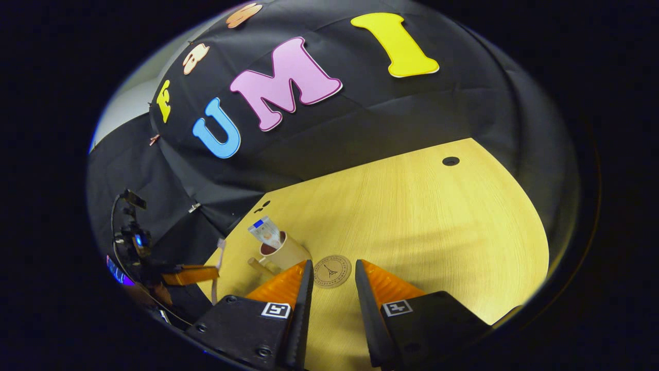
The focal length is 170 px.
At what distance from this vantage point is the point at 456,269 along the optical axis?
16.1 cm

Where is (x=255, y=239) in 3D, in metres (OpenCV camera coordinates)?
(-0.301, 0.224, 0.590)

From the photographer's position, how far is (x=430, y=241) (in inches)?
9.15

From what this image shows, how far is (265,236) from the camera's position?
295 millimetres

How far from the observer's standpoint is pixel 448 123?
0.41 meters

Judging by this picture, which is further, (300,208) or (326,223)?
(300,208)

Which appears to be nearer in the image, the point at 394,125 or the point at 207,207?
the point at 394,125

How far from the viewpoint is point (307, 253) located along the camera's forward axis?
0.36m

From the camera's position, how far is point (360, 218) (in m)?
0.40

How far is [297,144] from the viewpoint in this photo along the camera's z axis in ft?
2.07

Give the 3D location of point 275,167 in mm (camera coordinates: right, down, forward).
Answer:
(-263, -125, 755)

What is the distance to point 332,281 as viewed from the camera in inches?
10.68

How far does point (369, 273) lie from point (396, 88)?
532 mm

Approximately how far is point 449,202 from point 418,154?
0.28 metres

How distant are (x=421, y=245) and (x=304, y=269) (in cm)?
21.6

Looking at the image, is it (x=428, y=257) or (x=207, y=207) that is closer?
(x=428, y=257)

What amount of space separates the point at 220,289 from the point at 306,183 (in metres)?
0.67

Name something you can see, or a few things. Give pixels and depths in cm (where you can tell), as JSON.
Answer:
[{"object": "cup", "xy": [285, 252], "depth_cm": 30.5}, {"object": "toothbrush", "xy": [221, 247]}, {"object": "coaster", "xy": [332, 271], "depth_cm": 29.5}]
